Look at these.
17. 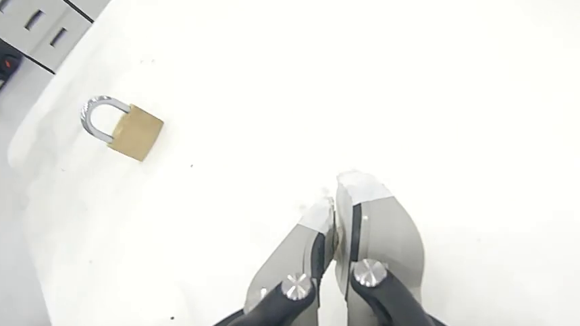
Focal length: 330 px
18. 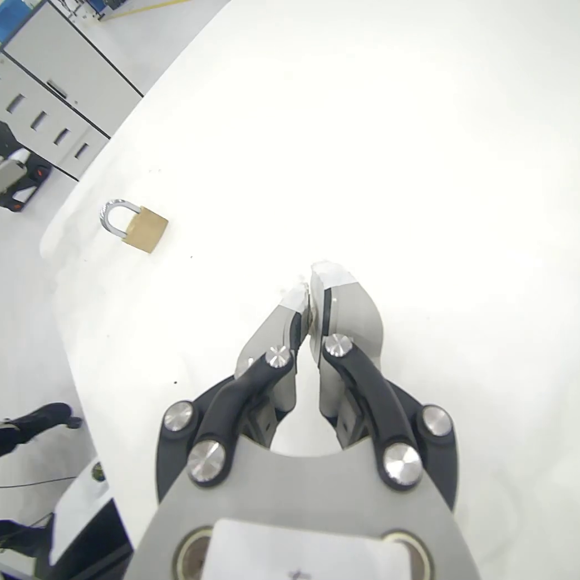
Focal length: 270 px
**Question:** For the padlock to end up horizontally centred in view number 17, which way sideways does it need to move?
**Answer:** right

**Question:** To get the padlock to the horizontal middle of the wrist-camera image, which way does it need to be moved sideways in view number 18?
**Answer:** right

